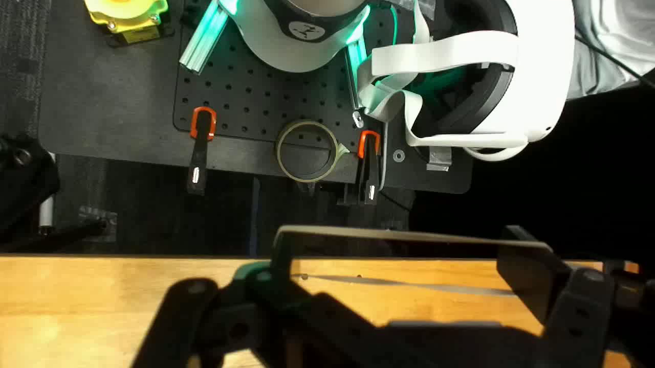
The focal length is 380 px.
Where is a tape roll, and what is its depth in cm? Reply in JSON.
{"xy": [312, 177], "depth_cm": 51.5}
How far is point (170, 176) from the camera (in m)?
1.363
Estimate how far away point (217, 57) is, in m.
0.481
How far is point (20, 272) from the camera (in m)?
0.430
